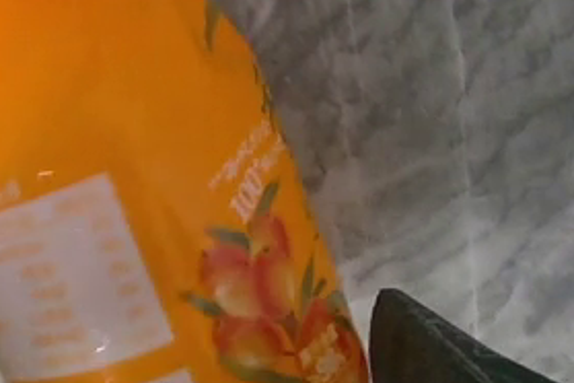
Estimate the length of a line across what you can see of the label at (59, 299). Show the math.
Actual size ~ 2.7 cm
Edges: (23, 203), (86, 371)
Size in the image = sqrt((86 - 23)**2 + (371 - 203)**2) = 179 px
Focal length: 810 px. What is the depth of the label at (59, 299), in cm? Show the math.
Depth = focal length * actual size / size in the image = 810 * 2.7 / 179 = 12.2 cm
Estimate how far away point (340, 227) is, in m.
0.178
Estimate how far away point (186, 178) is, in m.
0.118
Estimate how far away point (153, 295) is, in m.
0.118
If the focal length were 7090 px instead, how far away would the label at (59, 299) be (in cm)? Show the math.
Depth = focal length * actual size / size in the image = 7090 * 2.7 / 179 = 106.9 cm
